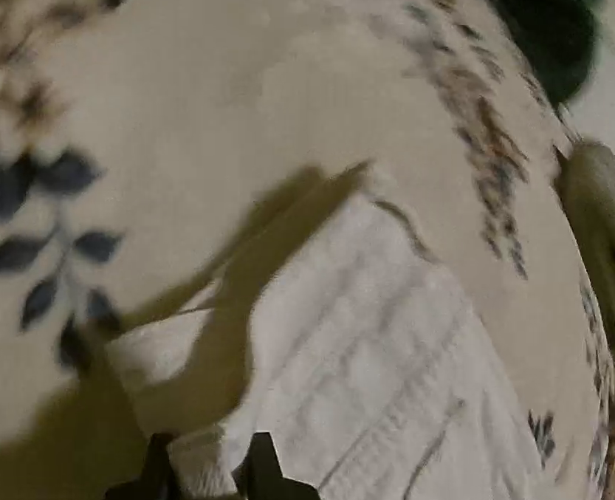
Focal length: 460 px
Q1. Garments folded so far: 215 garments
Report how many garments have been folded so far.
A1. 215 garments

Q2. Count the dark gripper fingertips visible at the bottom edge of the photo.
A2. Two

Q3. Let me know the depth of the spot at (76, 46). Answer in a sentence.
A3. From where the picture was taken, the spot at (76, 46) is about 15.5cm away.

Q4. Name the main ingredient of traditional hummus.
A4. Chickpeas

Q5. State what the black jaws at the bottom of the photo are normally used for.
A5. They are used for gripping and holding objects.

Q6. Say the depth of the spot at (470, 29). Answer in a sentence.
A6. The camera is separated from the spot at (470, 29) by 57.5cm.

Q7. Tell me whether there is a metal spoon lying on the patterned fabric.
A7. No, there is no metal spoon on the patterned fabric.

